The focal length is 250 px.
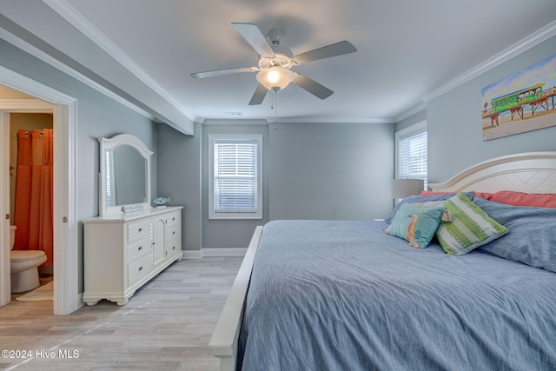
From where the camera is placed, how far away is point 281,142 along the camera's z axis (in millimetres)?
4465

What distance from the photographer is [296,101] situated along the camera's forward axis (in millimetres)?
3484

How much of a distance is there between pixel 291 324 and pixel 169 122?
326cm

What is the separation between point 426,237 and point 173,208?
139 inches

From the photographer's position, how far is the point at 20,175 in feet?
10.8

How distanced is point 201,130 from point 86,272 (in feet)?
8.96

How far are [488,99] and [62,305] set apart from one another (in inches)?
180

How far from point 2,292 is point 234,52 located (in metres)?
3.40

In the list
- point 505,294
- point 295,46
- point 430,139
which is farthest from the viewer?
point 430,139

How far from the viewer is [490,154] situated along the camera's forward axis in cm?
239

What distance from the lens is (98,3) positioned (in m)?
1.58

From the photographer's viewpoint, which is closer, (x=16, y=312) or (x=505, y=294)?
(x=505, y=294)

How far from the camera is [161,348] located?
1.97m

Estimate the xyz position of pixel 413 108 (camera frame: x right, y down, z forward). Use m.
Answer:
(2.05, -1.17, 3.77)

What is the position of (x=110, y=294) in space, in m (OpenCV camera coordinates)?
(-1.77, 1.15, 2.64)

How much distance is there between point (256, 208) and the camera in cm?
462

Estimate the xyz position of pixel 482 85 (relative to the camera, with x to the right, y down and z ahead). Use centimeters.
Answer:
(201, -98, 245)

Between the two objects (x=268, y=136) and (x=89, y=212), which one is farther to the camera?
(x=268, y=136)

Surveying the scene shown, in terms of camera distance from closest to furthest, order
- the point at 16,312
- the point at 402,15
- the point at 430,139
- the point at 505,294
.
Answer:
the point at 505,294 < the point at 402,15 < the point at 16,312 < the point at 430,139

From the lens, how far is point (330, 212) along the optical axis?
4480 millimetres

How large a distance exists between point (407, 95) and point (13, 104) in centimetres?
448

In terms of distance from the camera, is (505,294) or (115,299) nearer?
(505,294)

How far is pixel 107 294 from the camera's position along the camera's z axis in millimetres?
2639
